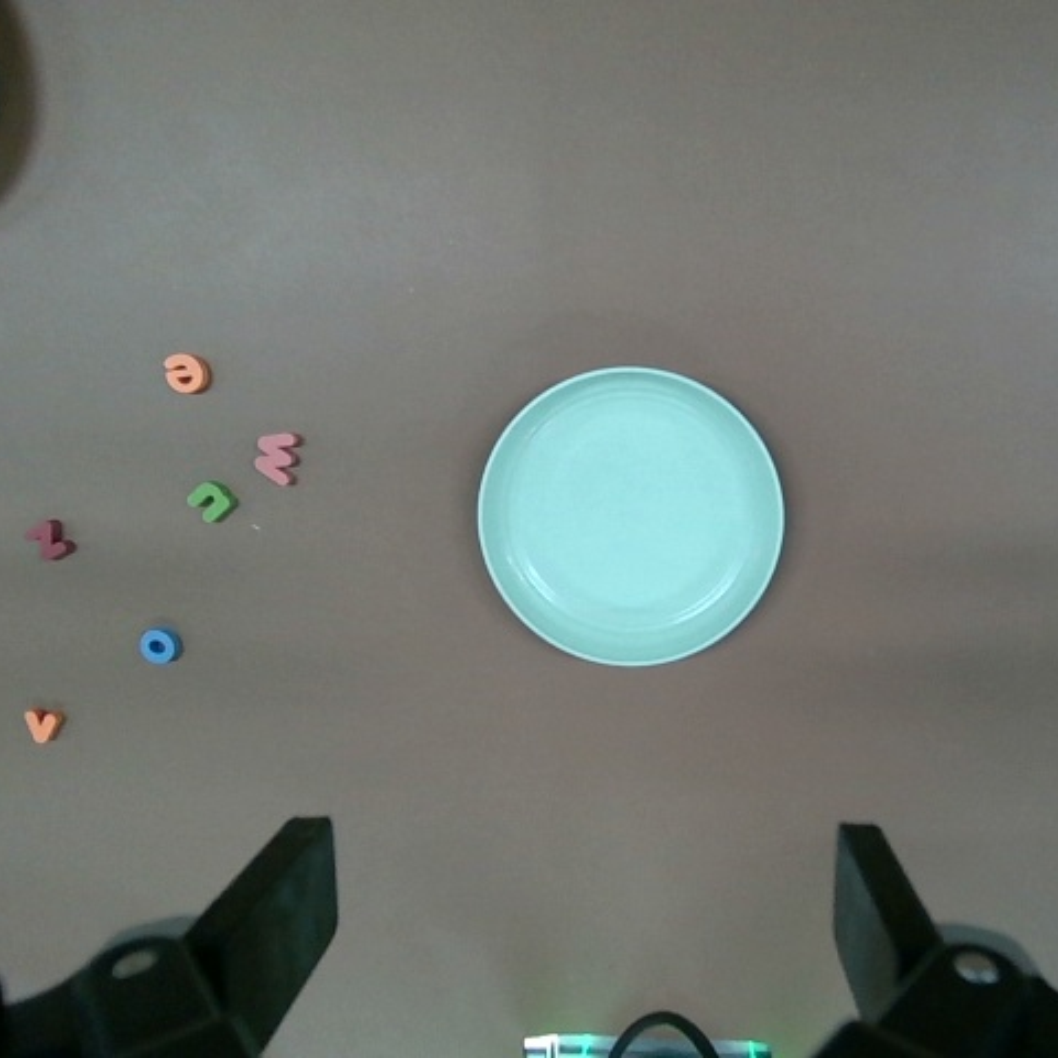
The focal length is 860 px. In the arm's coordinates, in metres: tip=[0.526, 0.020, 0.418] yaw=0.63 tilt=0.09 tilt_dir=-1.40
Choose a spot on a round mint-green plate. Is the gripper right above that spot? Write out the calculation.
Round mint-green plate: pixel (631, 512)
Spot straight below the gripper: (650, 501)
Gap right in the picture: about -0.014 m
Gap up in the picture: about -0.007 m
Picture right, in the arm's axes = (cos(yaw), sin(yaw)) = (cos(0.63), sin(0.63)) = (0.808, 0.589)
Picture up, in the arm's axes = (-sin(yaw), cos(yaw)) = (-0.589, 0.808)
Move = gap right * picture right + gap up * picture up = -0.014 * (0.808, 0.589) + (-0.007) * (-0.589, 0.808) = (-0.007, -0.014) m
New position = tip + move = (0.526, 0.020) + (-0.007, -0.014) = (0.519, 0.006) m
Distance to move = sqrt((-0.007)^2 + (-0.014)^2) = 0.016 m
Lined up (within 0.02 m)? 0.016 < 0.02, so yes
